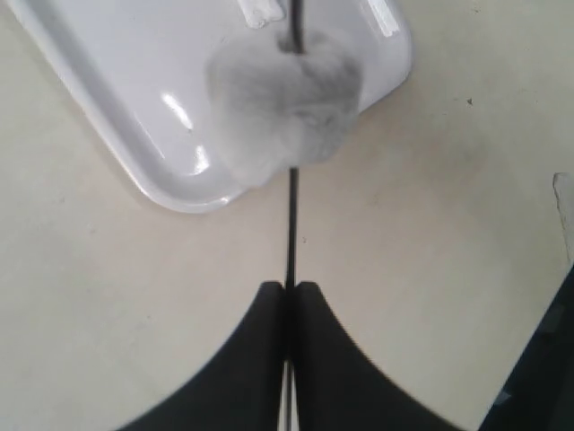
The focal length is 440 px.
Input: For my depth test, please say which of the point at column 532, row 414 and the tray seen at column 108, row 100 is the farther object. Tell me briefly.
Output: The point at column 532, row 414 is more distant.
Input: how far past the metal skewer seen at column 291, row 225 is the point at column 492, row 200, depth-wise
Give it in centimetres. Roughly is fine. Tell me briefly.
Output: That's about 7 centimeters.
Input: The point at column 431, row 96 — depth? Give it in centimetres. Roughly is fine. Tell me briefly.
Output: It's 30 centimeters away.
Input: Which of the two, the point at column 48, row 362 or the point at column 234, row 389, is further from the camera? Tell me briefly.
Output: It would be the point at column 48, row 362.
Input: Work out how far the tray seen at column 108, row 100 is from the metal skewer seen at column 291, row 225. Give it in centimetres. Roughly is fine. Tell me briefly.
Output: Straight line: 11 centimeters.
Input: What is the distance between the camera and the point at column 541, row 393? Give it in centimetres. Roughly is fine. Tell me briefly.
Output: I'd say 34 centimeters.
